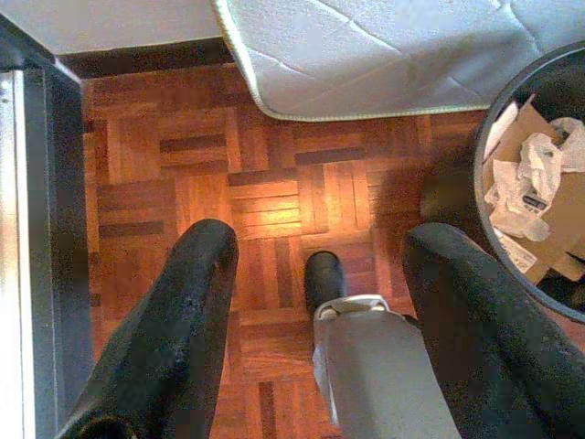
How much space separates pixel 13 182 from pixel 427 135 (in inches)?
27.80

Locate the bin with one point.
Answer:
(484, 155)

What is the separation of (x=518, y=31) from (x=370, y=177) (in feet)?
1.014

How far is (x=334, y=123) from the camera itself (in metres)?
0.657

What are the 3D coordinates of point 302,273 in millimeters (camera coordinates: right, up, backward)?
(14, -93, -644)

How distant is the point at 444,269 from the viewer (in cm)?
7.9

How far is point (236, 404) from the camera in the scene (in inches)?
24.86

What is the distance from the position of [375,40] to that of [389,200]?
0.996ft

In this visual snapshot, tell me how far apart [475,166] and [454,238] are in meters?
0.315

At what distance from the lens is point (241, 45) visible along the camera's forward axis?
396 millimetres

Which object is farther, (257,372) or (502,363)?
(257,372)

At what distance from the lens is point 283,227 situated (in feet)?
2.131

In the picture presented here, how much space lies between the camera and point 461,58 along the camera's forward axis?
0.456 metres

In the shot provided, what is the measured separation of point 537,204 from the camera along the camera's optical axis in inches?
19.36

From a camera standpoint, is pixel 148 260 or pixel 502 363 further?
pixel 148 260

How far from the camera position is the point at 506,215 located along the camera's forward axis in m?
0.499

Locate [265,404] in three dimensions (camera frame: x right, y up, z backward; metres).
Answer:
(-0.049, -0.319, -0.630)

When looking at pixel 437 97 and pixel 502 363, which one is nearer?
pixel 502 363
